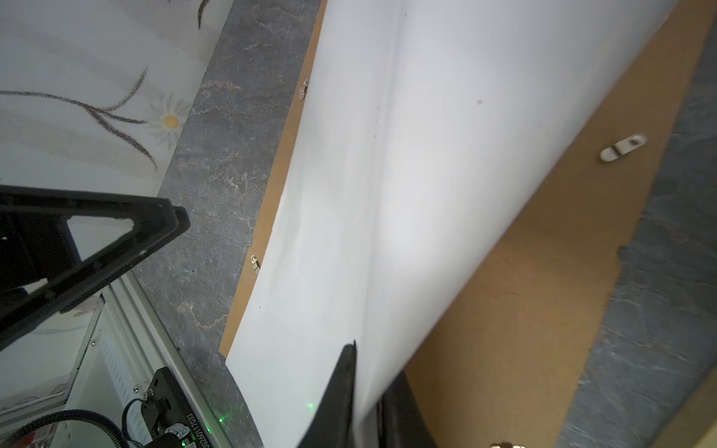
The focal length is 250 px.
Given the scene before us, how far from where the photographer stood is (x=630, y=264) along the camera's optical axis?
0.150 meters

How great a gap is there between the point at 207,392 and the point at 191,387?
0.030 meters

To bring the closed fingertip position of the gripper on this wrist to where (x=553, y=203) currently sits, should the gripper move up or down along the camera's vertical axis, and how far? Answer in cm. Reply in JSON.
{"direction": "up", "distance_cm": 5.8}

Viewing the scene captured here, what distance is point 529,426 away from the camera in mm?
162

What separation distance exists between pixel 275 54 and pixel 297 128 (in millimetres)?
104

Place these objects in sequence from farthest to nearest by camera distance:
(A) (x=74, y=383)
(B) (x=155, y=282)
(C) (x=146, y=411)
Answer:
(A) (x=74, y=383), (B) (x=155, y=282), (C) (x=146, y=411)

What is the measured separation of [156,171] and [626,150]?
22.63 inches

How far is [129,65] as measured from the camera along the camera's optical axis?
1.112 feet

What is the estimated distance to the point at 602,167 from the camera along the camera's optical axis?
15.9cm

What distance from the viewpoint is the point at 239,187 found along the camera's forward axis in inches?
12.28

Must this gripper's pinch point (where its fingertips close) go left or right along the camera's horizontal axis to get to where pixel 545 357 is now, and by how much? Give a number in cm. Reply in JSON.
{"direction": "right", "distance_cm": 11.4}

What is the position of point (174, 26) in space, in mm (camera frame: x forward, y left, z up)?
(354, 271, 248)

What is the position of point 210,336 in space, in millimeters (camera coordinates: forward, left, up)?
(311, 194, -140)

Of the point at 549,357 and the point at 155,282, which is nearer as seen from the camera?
the point at 549,357

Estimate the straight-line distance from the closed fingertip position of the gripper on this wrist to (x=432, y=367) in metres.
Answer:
0.122

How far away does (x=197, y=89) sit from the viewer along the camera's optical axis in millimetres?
409

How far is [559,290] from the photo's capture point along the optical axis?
16.2 centimetres

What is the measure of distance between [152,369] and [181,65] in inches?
16.21

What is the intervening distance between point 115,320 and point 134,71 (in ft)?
1.177

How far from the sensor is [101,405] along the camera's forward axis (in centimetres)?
40.0

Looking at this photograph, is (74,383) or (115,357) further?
(74,383)

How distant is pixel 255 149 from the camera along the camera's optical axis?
305 mm

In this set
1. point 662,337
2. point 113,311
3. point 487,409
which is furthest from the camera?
point 113,311

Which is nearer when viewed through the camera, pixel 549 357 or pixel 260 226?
pixel 549 357

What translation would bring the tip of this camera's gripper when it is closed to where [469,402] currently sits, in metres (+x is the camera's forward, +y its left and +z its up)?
(0.084, -0.072, -0.073)

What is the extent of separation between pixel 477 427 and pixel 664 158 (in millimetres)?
196

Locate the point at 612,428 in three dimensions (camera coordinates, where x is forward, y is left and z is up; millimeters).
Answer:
(147, -142, -117)
